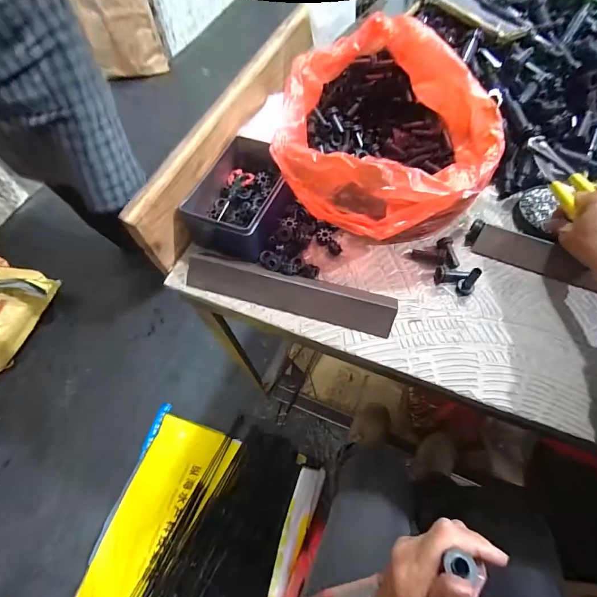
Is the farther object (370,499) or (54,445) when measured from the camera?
(54,445)

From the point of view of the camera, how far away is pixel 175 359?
123.6cm

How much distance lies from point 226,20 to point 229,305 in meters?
2.70

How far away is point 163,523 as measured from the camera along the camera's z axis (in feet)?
3.12

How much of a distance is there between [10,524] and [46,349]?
0.57 m

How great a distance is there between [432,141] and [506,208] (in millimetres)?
135

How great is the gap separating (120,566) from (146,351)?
64.3cm

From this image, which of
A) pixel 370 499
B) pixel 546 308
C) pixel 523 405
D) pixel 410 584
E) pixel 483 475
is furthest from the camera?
pixel 483 475

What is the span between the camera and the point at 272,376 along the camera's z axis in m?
1.04

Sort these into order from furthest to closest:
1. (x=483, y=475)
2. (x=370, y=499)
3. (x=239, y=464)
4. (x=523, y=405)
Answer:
(x=239, y=464) → (x=483, y=475) → (x=370, y=499) → (x=523, y=405)

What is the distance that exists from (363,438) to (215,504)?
1.604 feet

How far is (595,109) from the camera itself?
0.48 metres

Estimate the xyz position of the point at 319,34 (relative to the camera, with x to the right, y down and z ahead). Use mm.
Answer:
(31, -388, 482)

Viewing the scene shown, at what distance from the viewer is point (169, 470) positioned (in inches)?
39.74

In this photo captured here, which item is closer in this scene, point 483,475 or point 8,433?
point 483,475

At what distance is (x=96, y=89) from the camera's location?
0.79m

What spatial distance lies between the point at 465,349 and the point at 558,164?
0.845 feet

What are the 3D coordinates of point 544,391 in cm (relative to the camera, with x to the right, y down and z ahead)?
(23.8, 9.0, 32.1)

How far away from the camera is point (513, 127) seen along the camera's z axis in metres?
0.44

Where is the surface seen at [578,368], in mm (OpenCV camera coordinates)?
(282, 70, 333)

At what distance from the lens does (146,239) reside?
0.34 m

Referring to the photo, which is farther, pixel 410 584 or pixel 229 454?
pixel 229 454

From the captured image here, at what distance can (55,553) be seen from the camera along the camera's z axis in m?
0.95
